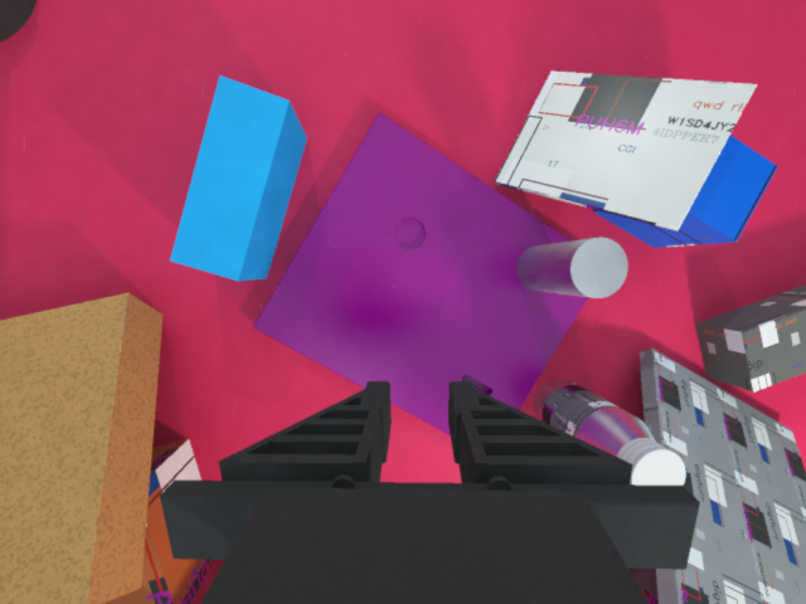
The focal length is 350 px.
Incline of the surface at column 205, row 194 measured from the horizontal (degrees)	0 degrees
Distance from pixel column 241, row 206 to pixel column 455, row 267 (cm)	14 cm
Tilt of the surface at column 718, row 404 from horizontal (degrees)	38 degrees
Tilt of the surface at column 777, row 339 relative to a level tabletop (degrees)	0 degrees
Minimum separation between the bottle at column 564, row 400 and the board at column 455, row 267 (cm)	1 cm
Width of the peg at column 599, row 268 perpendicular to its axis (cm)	3 cm
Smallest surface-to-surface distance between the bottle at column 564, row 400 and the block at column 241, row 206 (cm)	22 cm
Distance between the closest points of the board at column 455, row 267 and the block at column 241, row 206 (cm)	1 cm
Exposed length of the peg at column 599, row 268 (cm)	7 cm
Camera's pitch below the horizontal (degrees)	82 degrees
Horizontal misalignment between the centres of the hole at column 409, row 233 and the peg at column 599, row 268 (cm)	10 cm
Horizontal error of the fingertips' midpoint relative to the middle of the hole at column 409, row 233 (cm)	8 cm
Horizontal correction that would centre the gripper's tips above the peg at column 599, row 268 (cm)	12 cm
